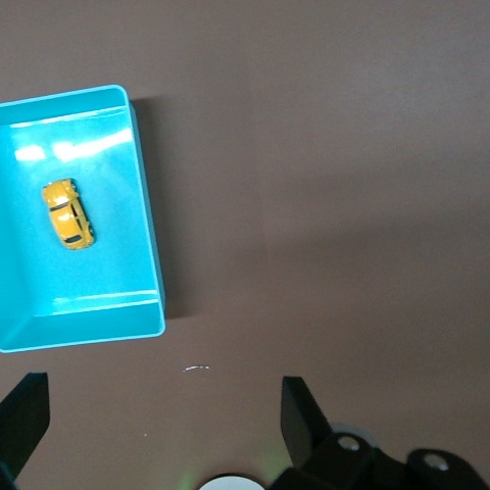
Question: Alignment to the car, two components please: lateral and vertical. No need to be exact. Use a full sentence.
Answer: Along its own axes, the gripper should go toward the car by 165 millimeters to the left and 78 millimeters up.

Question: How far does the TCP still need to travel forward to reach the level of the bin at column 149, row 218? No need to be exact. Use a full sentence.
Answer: The forward distance from the fingertips along the tool axis to the bin is 399 millimeters.

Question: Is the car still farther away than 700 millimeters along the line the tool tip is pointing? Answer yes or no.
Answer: No.

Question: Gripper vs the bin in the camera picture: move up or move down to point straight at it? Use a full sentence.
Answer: From the wrist cam's viewpoint, getting the tool on the bin means going up.

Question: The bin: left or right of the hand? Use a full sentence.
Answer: From the hand's current position, the bin is to the left.

